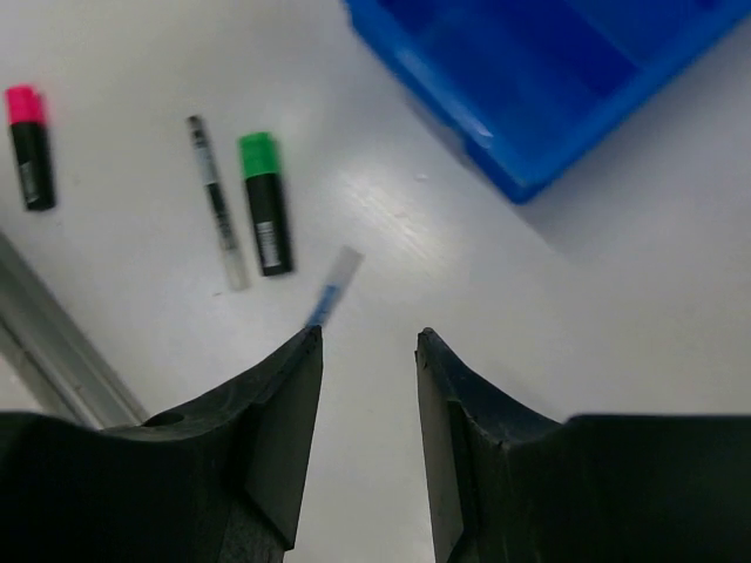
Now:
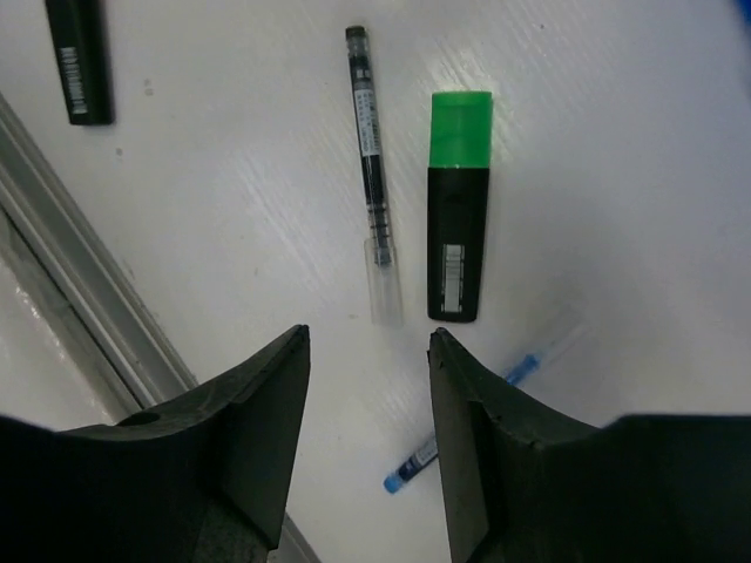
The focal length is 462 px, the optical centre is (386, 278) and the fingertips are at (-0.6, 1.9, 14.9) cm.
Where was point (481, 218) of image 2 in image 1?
[279, 202]
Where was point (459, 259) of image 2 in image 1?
[270, 231]
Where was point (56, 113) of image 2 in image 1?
[16, 206]
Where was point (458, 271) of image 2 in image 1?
[271, 238]
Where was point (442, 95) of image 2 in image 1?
[244, 137]
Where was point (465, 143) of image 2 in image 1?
[262, 161]
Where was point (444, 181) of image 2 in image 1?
[255, 186]
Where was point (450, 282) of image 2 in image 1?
[266, 246]
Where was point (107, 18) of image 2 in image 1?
[51, 144]
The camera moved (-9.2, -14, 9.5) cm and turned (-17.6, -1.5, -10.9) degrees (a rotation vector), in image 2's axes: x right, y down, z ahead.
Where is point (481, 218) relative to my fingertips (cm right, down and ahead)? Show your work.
Same point in image 1: (279, 202)
Lens distortion: small
Without the rotation = (279, 202) rotated by (17.6, 1.5, 10.9) degrees = (313, 24)
Parallax in y = 24 - 218 = -194 px
Pixels from centre = 24 - 278 = -254 px
Depth = (focal length * move down - pixels from centre * move ahead) / parallax = (462 * (-14) - (-254) * 9.5) / (-194) = (-6468 - (-2413)) / (-194) = -4055 / (-194) = 20.9 cm
Right of the camera = (x - centre x) * depth / focal length = (481 - 386) * 20.9 / 462 = 4.3 cm
Down from the camera = (y - centre y) * depth / focal length = (218 - 278) * 20.9 / 462 = -2.7 cm
From the fingertips = (right, down, depth) - fingertips = (4.3, -2.7, 20.9) - (-0.6, 1.9, 14.9) = (4.9, -4.6, 6.0) cm
Between the fingers? no
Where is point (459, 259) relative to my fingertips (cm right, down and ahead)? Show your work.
Same point in image 1: (270, 231)
Lens distortion: small
Without the rotation = (270, 231) rotated by (17.6, 1.5, 10.9) degrees = (299, 57)
Parallax in y = 57 - 259 = -202 px
Pixels from centre = 57 - 278 = -221 px
Depth = (focal length * move down - pixels from centre * move ahead) / parallax = (462 * (-14) - (-221) * 9.5) / (-202) = (-6468 - (-2099.5)) / (-202) = -4368.5 / (-202) = 21.6 cm
Right of the camera = (x - centre x) * depth / focal length = (459 - 386) * 21.6 / 462 = 3.4 cm
Down from the camera = (y - centre y) * depth / focal length = (259 - 278) * 21.6 / 462 = -0.9 cm
From the fingertips = (right, down, depth) - fingertips = (3.4, -0.9, 21.6) - (-0.6, 1.9, 14.9) = (4.0, -2.8, 6.7) cm
Between the fingers? no
